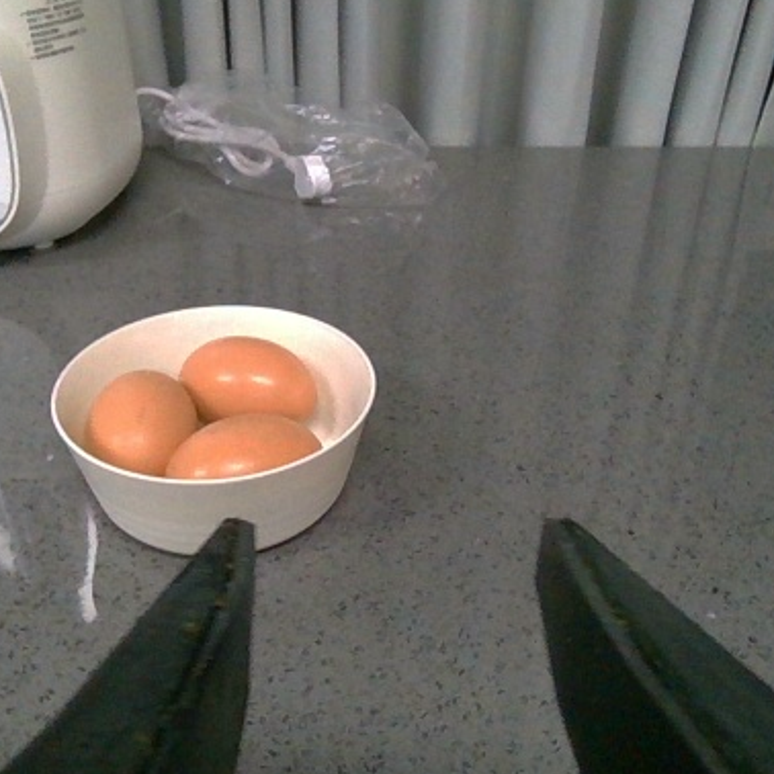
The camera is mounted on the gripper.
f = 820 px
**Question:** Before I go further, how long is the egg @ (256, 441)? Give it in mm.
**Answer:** 49 millimetres.

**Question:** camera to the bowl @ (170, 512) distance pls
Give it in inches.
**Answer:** 10.4 inches.

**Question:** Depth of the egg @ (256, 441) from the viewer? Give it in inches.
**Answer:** 10.8 inches.

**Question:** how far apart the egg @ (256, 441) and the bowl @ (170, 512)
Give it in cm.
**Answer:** 3.7 centimetres.

